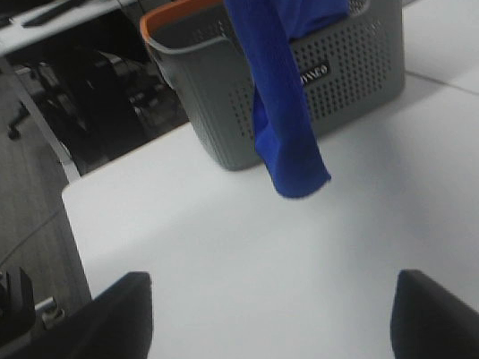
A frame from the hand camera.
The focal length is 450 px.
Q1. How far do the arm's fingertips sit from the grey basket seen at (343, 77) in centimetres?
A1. approx 44.6 centimetres

